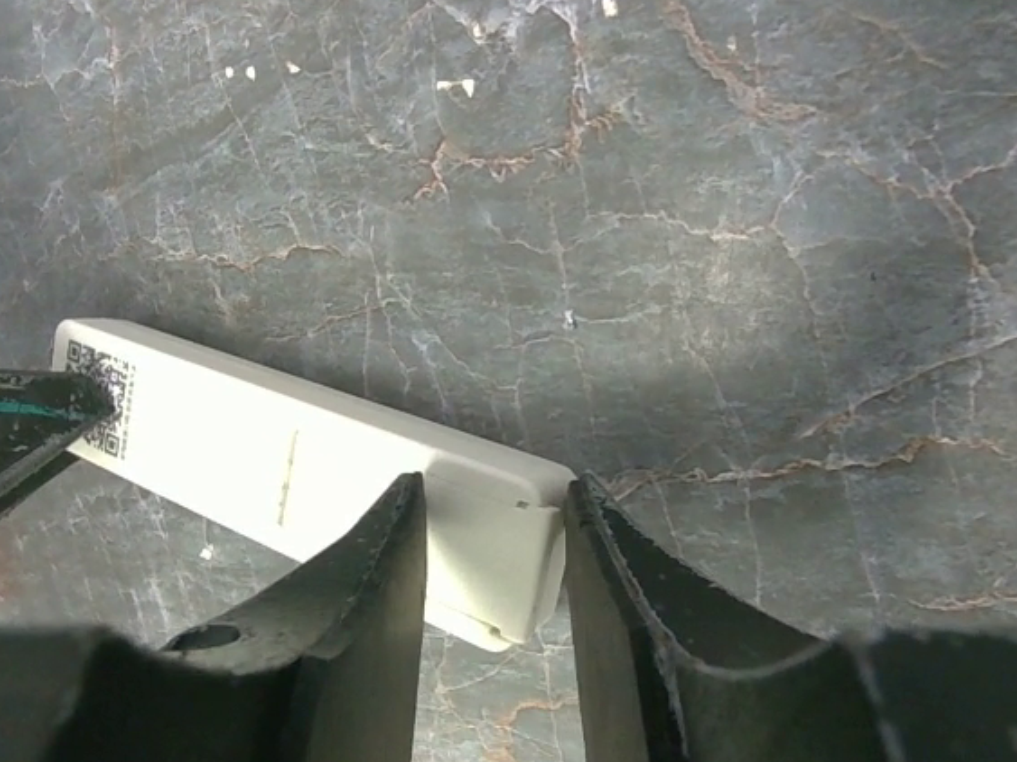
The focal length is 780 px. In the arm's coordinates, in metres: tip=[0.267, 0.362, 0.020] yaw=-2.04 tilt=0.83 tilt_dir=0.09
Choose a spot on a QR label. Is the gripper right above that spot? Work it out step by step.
QR label: at (109, 371)
Where the gripper would land: (499, 489)
Gap right in the picture ≈ -0.110 m
Gap up in the picture ≈ 0.014 m
Picture right, in the arm's axes = (cos(yaw), sin(yaw)) = (cos(-2.04), sin(-2.04)) = (-0.452, -0.892)
Picture up, in the arm's axes = (-sin(yaw), cos(yaw)) = (0.892, -0.452)
Move = gap right × picture right + gap up × picture up = -0.110 × (-0.452, -0.892) + 0.014 × (0.892, -0.452) = (0.062, 0.092) m
New position = tip + move = (0.267, 0.362) + (0.062, 0.092) = (0.329, 0.454) m
Length of the move = √(0.062² + 0.092²) = 0.111 m
Lined up (within 0.02 m)? 0.111 ≥ 0.02, so no
